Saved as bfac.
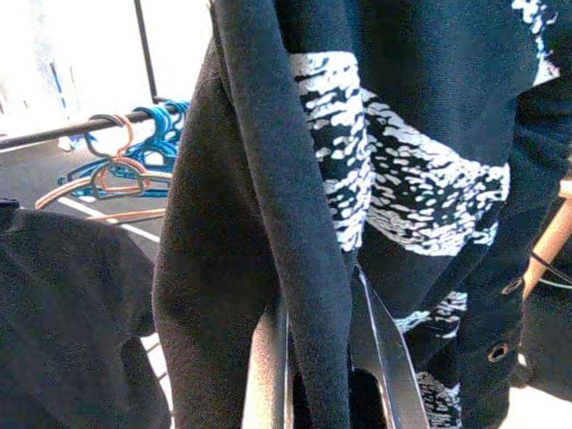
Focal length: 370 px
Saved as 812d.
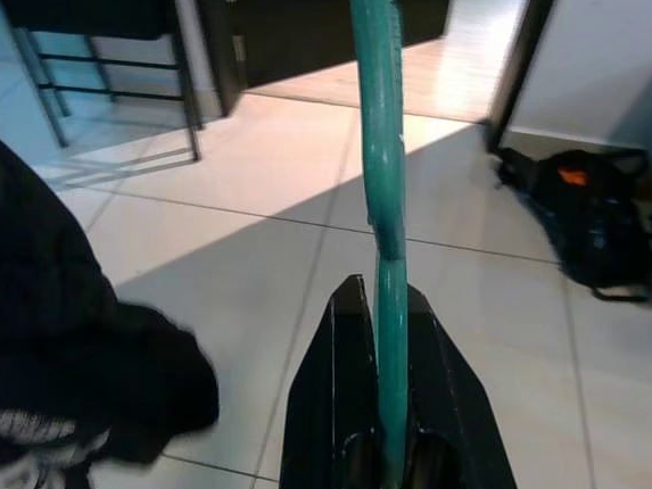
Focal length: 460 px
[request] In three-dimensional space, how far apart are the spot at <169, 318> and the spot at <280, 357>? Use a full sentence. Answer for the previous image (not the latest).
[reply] The estimated distance from the spot at <280, 357> to the spot at <169, 318> is 5.9 cm.
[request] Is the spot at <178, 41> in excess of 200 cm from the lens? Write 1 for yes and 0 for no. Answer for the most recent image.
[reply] 0
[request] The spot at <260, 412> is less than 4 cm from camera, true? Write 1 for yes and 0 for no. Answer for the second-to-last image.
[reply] 0
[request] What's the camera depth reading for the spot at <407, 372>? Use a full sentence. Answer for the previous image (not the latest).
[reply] The camera's distance to the spot at <407, 372> comes out to 6.7 cm.
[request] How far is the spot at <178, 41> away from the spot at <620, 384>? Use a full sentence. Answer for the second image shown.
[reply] The vector from the spot at <178, 41> to the spot at <620, 384> has a length of 115.9 cm.
